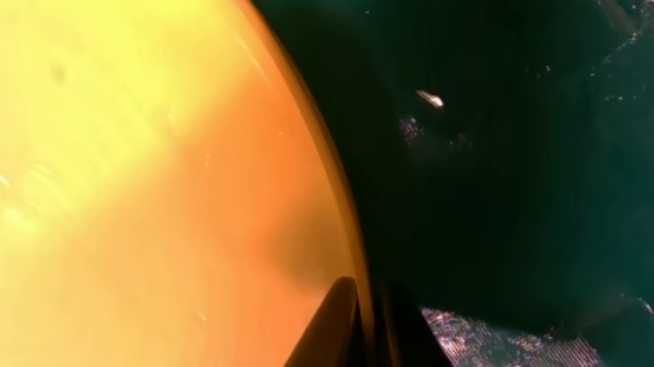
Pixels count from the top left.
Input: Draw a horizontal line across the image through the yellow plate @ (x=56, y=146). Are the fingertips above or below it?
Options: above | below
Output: below
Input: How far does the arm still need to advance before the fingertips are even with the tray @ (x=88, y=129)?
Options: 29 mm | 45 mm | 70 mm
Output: 29 mm
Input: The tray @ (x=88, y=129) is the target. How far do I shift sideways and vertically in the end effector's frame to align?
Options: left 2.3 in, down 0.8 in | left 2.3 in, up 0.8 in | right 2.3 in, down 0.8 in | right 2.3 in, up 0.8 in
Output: left 2.3 in, up 0.8 in
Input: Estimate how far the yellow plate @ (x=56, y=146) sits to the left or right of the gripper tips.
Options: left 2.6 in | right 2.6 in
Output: left 2.6 in
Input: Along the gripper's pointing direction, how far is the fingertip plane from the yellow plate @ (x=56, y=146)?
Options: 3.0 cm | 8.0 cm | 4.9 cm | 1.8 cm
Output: 3.0 cm
